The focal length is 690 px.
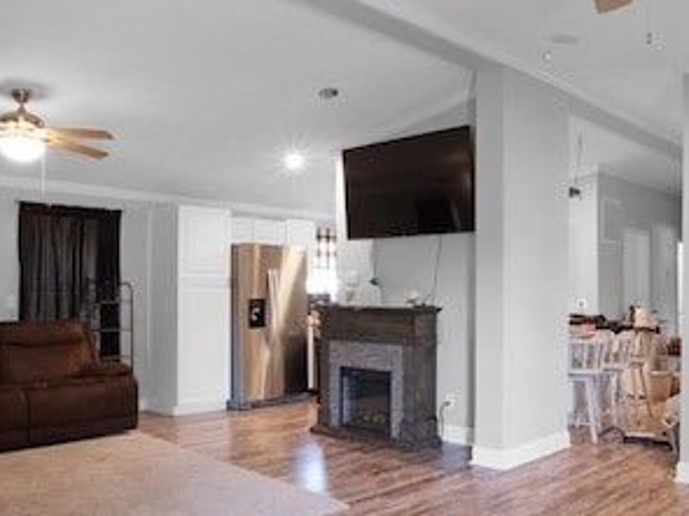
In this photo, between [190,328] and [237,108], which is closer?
[237,108]

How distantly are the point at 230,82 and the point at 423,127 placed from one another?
1.58 m

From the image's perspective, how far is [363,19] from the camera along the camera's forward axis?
389 cm

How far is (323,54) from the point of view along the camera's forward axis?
15.9 feet

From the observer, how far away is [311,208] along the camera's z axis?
8.97m

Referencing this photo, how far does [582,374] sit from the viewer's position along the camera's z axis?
5.19 metres

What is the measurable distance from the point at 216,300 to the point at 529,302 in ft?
11.6

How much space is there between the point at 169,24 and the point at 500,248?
2473 millimetres

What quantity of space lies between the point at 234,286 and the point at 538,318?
3.49 meters

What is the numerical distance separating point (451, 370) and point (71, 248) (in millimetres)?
4439

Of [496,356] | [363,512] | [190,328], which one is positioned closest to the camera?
[363,512]

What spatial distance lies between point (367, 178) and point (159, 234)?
8.20 ft

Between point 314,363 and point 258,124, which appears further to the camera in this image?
point 314,363

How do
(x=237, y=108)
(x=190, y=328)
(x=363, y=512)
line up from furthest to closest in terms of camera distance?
(x=190, y=328) > (x=237, y=108) > (x=363, y=512)

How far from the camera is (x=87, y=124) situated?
5983mm

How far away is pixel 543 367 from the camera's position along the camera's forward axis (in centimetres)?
490

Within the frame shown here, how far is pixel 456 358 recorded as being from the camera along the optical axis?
205 inches

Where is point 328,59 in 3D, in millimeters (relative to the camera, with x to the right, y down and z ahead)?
(-87, -1374, 4931)

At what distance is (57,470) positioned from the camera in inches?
191

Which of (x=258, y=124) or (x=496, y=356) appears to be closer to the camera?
(x=496, y=356)

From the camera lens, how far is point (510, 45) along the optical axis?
4356 mm

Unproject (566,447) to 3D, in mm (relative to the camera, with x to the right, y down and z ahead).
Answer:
(1672, 1419, 4972)

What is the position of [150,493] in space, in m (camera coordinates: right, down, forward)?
(-1.12, 1.40, 4.20)
